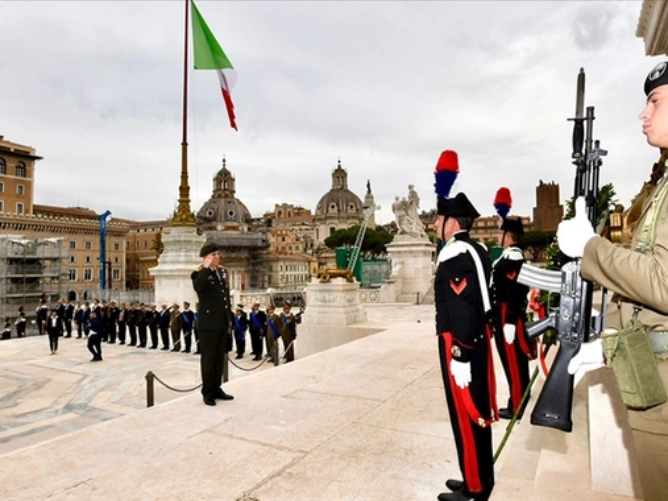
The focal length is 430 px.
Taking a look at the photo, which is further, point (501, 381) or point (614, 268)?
point (501, 381)

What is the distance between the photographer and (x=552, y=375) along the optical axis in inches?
82.6

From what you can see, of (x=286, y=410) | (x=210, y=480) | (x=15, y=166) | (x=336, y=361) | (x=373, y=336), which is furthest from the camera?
(x=15, y=166)

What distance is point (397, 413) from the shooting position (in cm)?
475

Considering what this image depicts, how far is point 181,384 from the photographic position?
980cm

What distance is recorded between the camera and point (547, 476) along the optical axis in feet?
8.98

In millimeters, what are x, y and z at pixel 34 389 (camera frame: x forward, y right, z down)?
(9662, -6493, 3021)

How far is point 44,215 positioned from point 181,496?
3357 inches

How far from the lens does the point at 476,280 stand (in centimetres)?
304

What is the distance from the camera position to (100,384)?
10.1 m

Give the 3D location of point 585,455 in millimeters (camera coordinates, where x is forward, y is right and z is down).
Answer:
(3077, 1817, 1478)

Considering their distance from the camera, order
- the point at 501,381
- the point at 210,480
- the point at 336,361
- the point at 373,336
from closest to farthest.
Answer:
the point at 210,480, the point at 501,381, the point at 336,361, the point at 373,336

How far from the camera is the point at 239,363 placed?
1298cm

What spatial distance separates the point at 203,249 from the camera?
5920 mm

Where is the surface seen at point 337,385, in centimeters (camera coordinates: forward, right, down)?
(588, 6, 183)

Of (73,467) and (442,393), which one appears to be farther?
(442,393)

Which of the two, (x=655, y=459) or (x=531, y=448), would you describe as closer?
(x=655, y=459)

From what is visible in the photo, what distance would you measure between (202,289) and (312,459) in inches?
117

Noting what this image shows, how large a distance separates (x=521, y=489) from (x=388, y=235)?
2771 inches

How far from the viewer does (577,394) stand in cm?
430

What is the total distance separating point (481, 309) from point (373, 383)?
331 cm

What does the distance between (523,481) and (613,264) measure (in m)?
2.04

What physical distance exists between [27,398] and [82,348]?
7625mm
